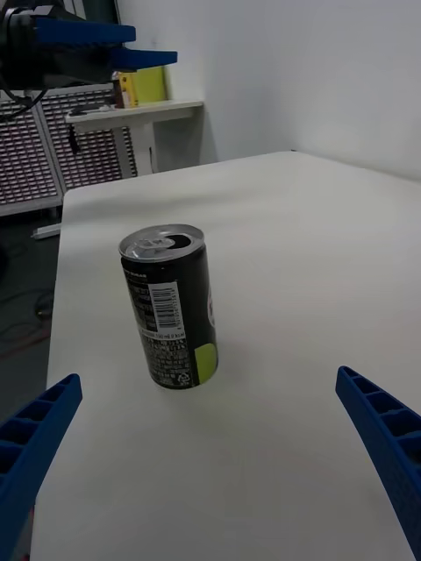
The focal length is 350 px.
Of the can seen at 172,308 and the spot at pixel 267,73, the camera is closer to the can seen at 172,308.
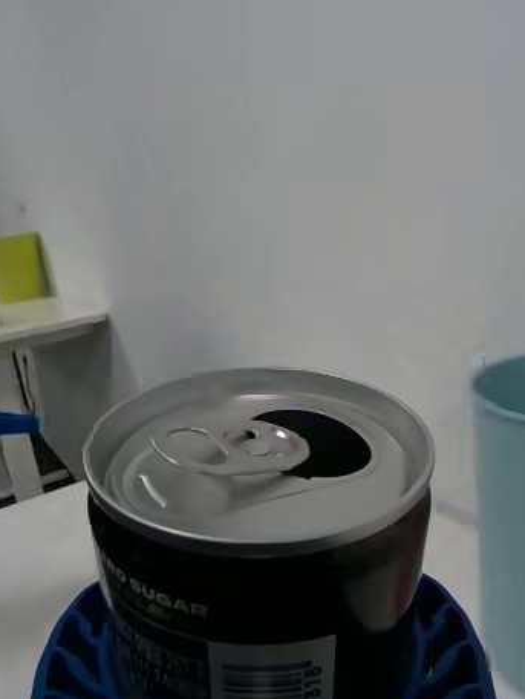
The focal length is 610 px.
Of the spot at pixel 143,320 and the spot at pixel 150,182, the camera is closer to the spot at pixel 150,182.
